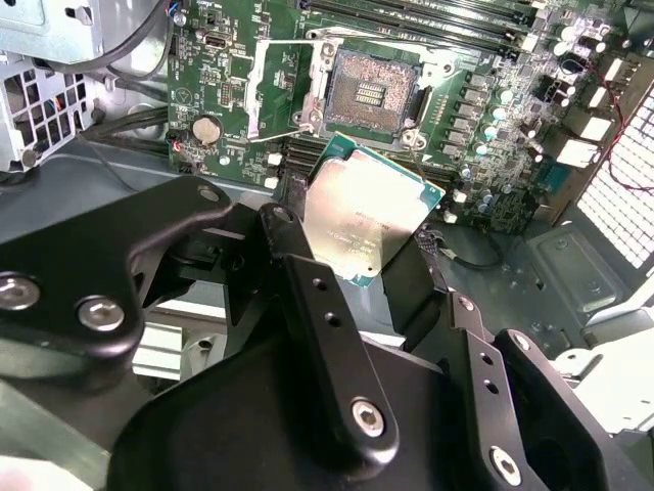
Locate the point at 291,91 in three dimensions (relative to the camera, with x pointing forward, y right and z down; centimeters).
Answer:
(28.8, -2.4, -10.8)

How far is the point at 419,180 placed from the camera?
0.465ft

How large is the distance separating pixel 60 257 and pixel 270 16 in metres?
0.245

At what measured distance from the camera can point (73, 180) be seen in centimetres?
29.0

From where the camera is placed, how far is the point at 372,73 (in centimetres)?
27.6

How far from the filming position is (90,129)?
1.014 ft

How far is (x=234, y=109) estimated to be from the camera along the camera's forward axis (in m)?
0.297

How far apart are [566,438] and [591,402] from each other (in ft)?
0.657

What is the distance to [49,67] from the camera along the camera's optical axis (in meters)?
0.223

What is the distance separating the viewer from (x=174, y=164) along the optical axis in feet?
1.059

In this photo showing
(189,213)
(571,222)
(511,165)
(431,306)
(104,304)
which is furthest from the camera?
(511,165)

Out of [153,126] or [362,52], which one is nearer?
[362,52]

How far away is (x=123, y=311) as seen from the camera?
6.4 centimetres

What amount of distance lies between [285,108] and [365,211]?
18.1cm

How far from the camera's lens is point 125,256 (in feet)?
0.244

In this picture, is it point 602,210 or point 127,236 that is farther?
point 602,210

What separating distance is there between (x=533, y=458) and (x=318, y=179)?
0.098 meters

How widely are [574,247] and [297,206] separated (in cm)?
23.0

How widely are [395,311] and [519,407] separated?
0.049 meters

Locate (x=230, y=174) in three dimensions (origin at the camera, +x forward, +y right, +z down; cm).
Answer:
(32.9, -7.7, -5.6)

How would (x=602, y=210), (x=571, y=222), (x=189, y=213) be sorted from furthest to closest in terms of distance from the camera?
(x=571, y=222) > (x=602, y=210) > (x=189, y=213)

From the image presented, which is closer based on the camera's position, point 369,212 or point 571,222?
point 369,212

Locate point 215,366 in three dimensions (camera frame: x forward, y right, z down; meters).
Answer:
(0.069, -0.019, 0.021)
